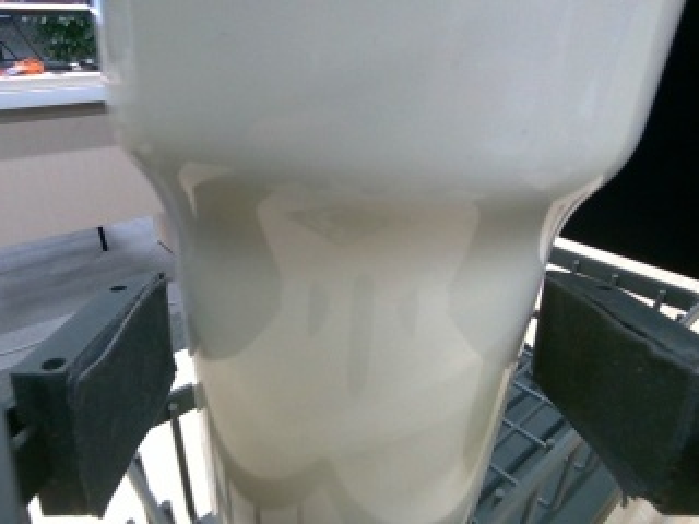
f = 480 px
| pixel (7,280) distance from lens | 1.7m |
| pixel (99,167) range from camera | 1.3m |
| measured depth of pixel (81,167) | 1.2m |
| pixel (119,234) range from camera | 2.1m |
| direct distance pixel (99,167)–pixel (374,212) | 1.4m |
